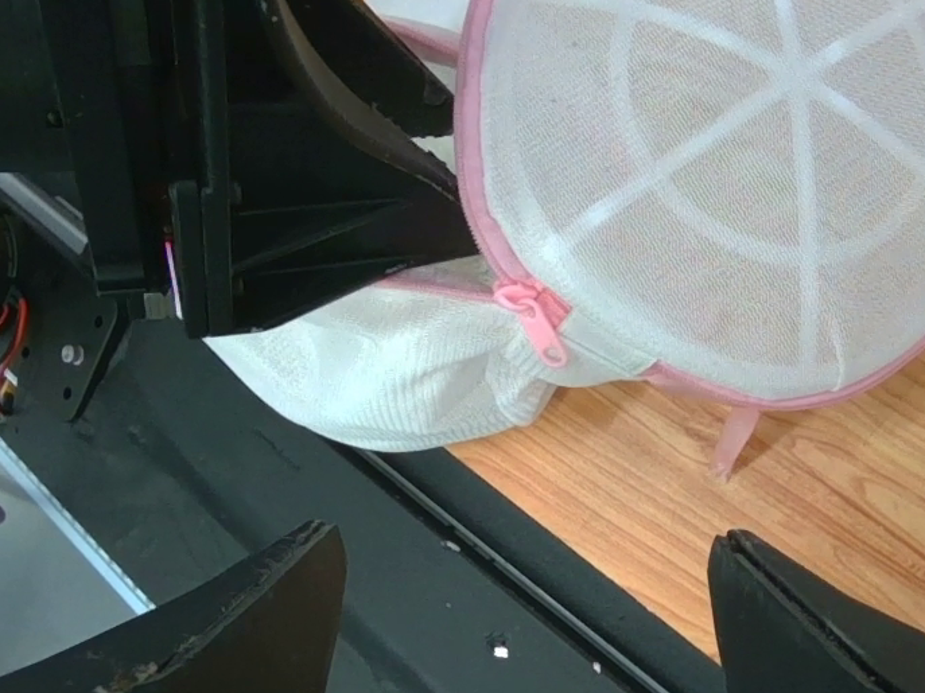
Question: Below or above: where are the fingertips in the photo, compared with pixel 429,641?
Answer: Above

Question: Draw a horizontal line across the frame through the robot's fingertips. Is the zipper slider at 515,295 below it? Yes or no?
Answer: No

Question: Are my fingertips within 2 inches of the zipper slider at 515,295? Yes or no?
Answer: No

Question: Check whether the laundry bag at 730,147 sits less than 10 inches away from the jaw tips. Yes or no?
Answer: Yes

